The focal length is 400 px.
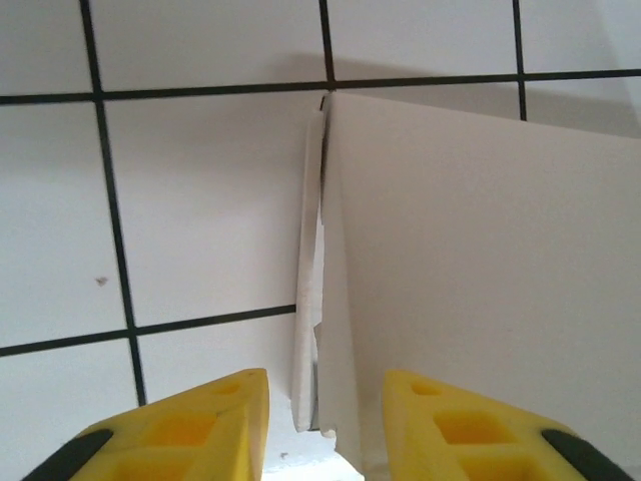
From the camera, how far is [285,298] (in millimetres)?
183

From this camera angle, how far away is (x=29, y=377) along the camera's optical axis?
0.16 m

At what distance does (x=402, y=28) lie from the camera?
0.613 ft

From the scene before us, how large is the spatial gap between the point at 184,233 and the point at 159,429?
4.56 inches

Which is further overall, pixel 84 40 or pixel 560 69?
pixel 560 69

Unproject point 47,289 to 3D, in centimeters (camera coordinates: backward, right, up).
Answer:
(-16.3, -11.3, -1.9)

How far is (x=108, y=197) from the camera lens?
16.6 centimetres

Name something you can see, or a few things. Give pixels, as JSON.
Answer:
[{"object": "paper box", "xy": [481, 261]}]

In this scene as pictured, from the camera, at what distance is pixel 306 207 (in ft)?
0.60

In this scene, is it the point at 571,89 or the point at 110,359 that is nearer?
the point at 110,359

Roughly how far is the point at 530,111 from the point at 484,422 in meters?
0.18

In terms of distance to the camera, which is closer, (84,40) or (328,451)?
(84,40)

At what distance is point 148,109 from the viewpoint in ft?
0.55

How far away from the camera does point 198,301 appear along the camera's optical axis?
0.18m

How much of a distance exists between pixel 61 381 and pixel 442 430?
6.48 inches

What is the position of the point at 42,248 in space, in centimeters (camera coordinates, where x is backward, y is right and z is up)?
(-16.2, -11.4, -0.2)

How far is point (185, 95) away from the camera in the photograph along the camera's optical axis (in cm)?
17.0
